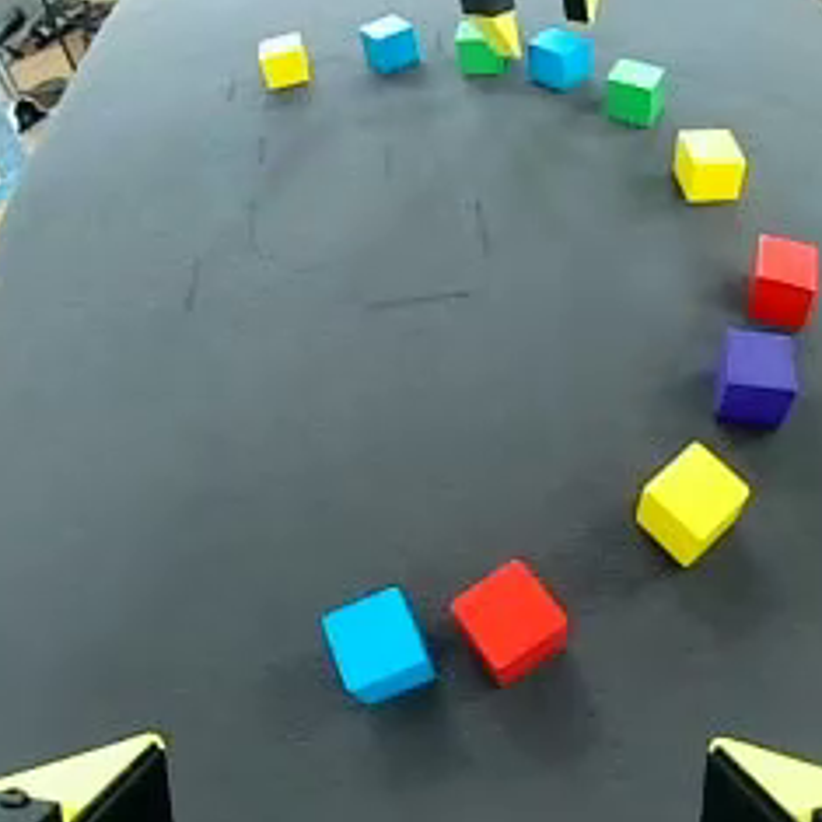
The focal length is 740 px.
In reality, the red cube seen at (512, 620) is 3.2cm wide.
